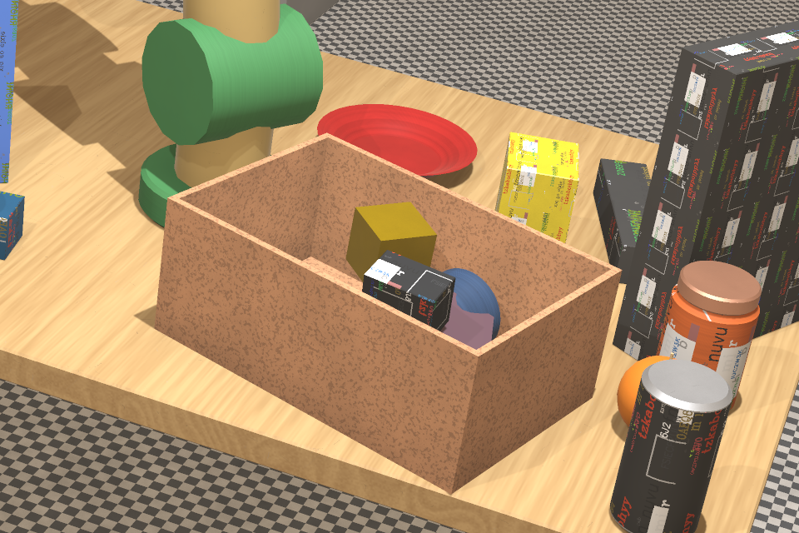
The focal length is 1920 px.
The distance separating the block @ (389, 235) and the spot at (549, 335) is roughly 0.16 m.
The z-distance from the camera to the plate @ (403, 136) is 1.95 m.
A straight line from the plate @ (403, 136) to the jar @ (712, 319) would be 0.52 m long.
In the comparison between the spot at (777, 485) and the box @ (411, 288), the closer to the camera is the box @ (411, 288).
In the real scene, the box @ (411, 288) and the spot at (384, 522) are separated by 1.12 m, point to point.
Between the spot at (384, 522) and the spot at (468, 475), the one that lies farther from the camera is the spot at (384, 522).
